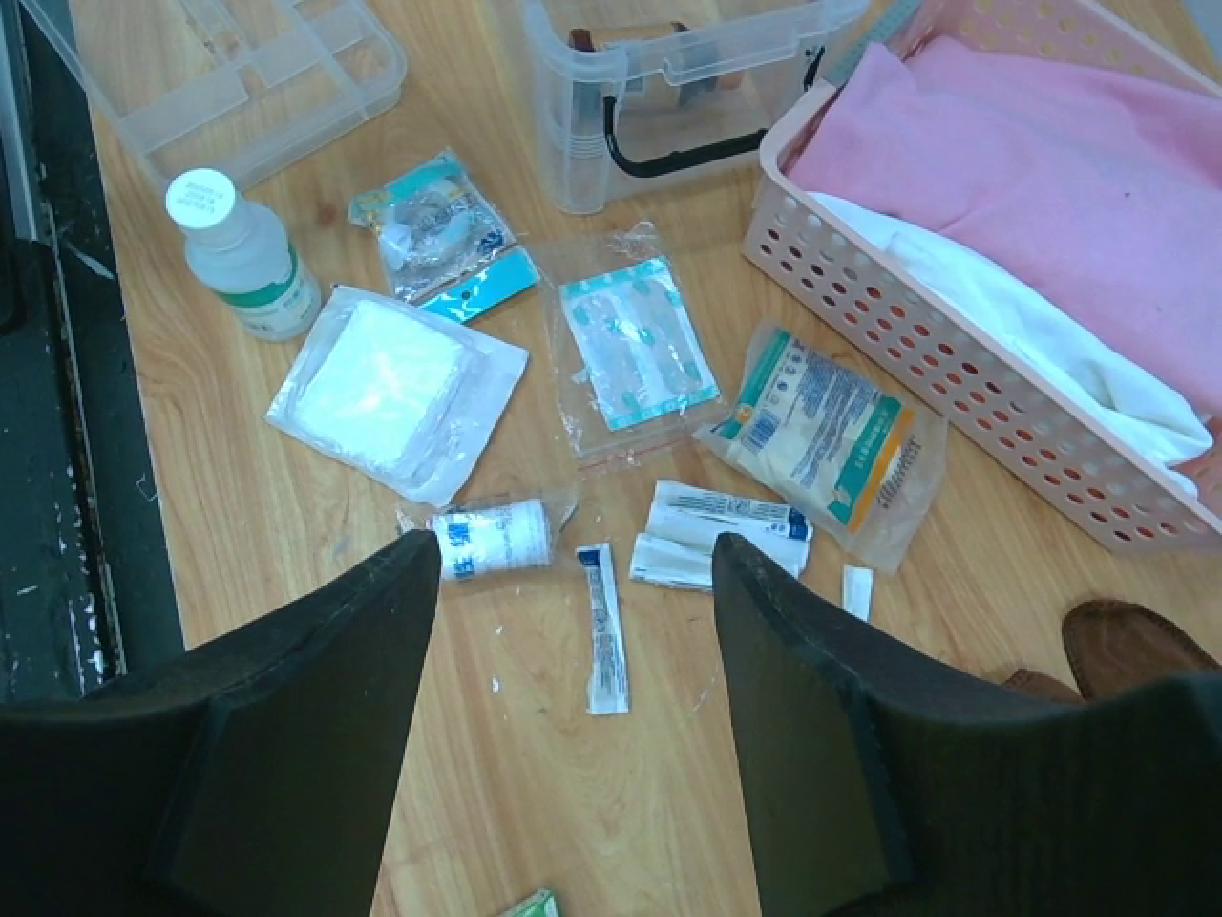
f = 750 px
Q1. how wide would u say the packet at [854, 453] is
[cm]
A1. Roughly 11.5 centimeters.

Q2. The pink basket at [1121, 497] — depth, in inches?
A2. The camera is 13.9 inches from the pink basket at [1121, 497].

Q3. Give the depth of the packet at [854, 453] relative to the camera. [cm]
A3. The depth is 38.6 centimeters.

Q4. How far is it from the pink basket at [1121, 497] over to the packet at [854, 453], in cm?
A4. About 12.5 centimeters.

